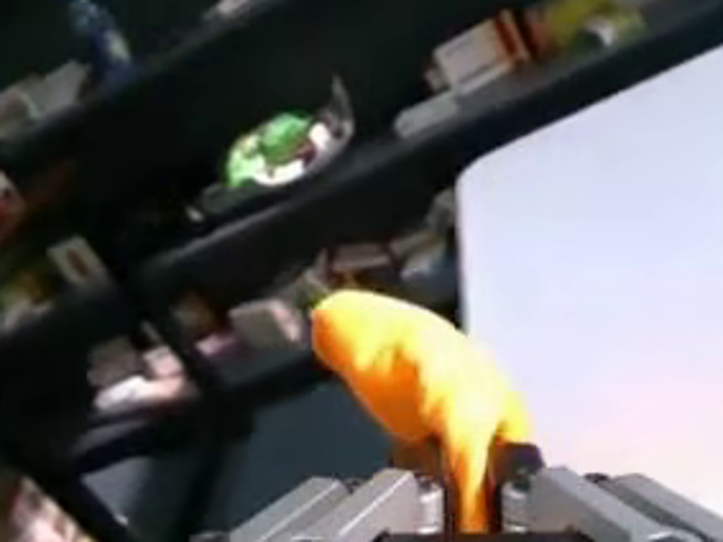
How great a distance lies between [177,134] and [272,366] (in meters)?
0.597

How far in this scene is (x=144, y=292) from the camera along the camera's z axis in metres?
1.806

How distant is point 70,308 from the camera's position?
6.530 ft

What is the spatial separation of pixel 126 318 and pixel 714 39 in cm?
160.2

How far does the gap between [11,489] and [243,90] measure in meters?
1.237

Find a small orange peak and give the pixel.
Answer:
(420, 379)

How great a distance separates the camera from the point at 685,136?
0.498m

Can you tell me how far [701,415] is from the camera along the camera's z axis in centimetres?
32.6

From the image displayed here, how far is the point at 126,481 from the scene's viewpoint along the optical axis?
7.060 feet

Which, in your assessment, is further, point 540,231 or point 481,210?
point 481,210

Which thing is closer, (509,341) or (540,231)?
(509,341)

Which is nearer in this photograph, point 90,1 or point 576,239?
point 576,239

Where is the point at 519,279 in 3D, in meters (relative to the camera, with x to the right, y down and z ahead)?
(0.090, 0.005, 0.469)

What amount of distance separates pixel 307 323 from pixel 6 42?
3.103 ft

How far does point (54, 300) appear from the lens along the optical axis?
6.945 ft

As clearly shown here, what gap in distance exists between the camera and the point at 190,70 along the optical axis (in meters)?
1.930

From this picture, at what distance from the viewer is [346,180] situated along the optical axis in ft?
5.676

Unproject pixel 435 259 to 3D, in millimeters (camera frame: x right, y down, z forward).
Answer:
(176, -28, 1958)
